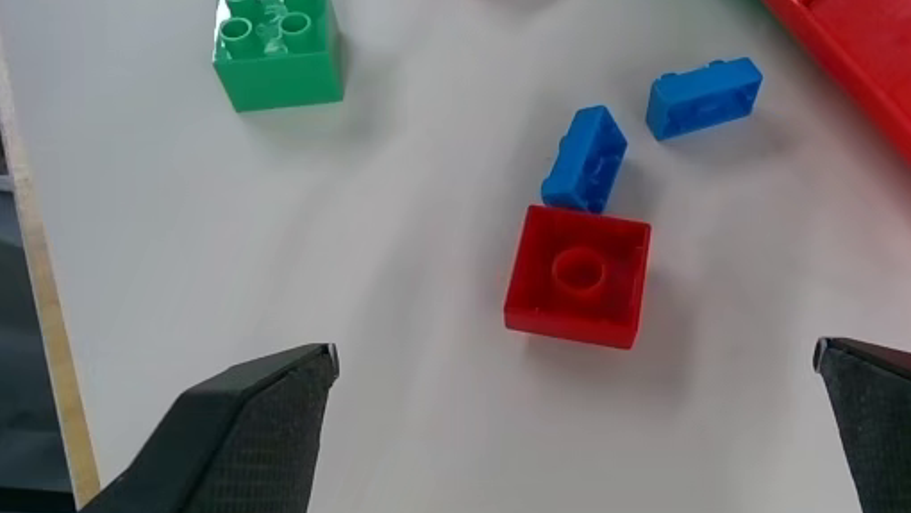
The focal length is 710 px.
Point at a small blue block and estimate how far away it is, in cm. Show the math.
Position in the image: (718, 93)
Opposite edges: (647, 112), (761, 80)
Size in pixels = sqrt((761 - 647)**2 + (112 - 80)**2) = 118 px
Physical size ~ 3.3 cm
Depth = focal length * physical size / size in pixels = 710 * 3.3 / 118 = 19.9 cm
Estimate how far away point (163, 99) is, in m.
0.22
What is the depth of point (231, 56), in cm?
20.2
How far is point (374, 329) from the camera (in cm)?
18.5
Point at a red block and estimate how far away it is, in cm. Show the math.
Position in the image: (579, 267)
Opposite edges: (515, 266), (642, 287)
Size in pixels = sqrt((642 - 515)**2 + (287 - 266)**2) = 129 px
Physical size ~ 3.1 cm
Depth = focal length * physical size / size in pixels = 710 * 3.1 / 129 = 17.1 cm
